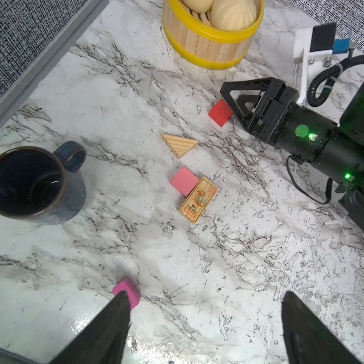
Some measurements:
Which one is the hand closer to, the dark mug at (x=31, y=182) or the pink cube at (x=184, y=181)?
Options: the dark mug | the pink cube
the pink cube
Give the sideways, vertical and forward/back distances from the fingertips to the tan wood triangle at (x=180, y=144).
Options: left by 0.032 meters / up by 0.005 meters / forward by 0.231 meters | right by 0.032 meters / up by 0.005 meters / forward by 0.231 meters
left by 0.032 meters / up by 0.005 meters / forward by 0.231 meters
